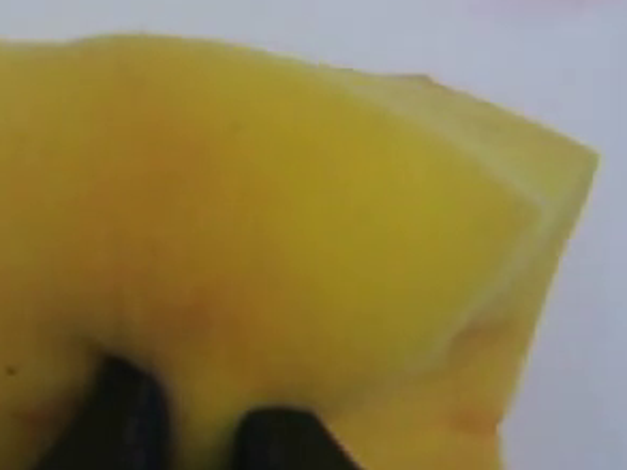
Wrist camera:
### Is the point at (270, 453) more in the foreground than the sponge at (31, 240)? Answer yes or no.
Yes.

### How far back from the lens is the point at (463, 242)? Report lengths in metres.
The camera is 0.135 metres from the point at (463, 242).

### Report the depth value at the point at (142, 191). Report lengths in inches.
Depth: 5.0 inches.

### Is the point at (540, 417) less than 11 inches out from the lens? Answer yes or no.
Yes.

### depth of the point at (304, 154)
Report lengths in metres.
The depth is 0.129 metres.

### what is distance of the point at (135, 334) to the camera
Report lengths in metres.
Roughly 0.123 metres.

